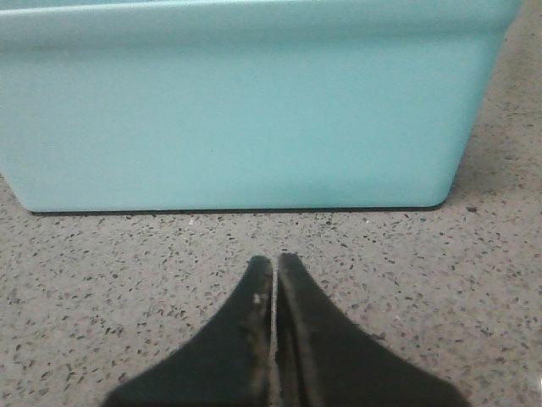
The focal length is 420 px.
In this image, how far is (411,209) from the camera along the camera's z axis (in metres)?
0.216

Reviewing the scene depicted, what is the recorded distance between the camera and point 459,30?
0.153 metres

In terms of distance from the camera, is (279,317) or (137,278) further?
(137,278)

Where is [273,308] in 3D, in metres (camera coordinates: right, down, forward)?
(0.000, 0.040, 0.137)

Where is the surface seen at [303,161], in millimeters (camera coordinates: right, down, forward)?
(15, -12, 193)

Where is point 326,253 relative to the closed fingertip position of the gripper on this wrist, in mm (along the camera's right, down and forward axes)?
(26, -2, 77)

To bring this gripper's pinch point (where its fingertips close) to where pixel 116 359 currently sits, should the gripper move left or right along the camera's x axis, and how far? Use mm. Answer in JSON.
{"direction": "left", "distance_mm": 57}

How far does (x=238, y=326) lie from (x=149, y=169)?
0.139 meters

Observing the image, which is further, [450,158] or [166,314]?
[450,158]

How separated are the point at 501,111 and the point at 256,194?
0.203 meters

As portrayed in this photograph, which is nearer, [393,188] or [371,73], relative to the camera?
[371,73]

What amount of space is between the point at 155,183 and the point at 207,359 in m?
0.153

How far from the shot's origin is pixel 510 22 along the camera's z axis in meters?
0.151

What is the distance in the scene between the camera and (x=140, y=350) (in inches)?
6.22

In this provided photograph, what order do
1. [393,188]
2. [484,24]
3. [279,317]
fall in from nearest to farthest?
[279,317] → [484,24] → [393,188]

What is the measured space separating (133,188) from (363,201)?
11.5 centimetres

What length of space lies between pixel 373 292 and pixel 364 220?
0.045 meters

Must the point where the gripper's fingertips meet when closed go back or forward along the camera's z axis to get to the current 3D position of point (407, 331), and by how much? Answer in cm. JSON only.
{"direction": "forward", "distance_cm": 4.3}

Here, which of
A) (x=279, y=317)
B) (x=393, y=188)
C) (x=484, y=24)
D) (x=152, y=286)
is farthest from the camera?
(x=393, y=188)

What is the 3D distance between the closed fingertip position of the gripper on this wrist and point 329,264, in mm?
77

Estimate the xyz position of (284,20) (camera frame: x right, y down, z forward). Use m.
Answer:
(0.005, -0.060, 0.153)

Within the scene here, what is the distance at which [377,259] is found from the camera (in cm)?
18.9

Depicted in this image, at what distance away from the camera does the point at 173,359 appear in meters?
0.063

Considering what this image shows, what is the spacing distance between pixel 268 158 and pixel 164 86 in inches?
2.16

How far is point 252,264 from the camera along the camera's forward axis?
0.340ft

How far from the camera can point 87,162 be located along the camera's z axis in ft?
0.650

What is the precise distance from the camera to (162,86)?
172mm
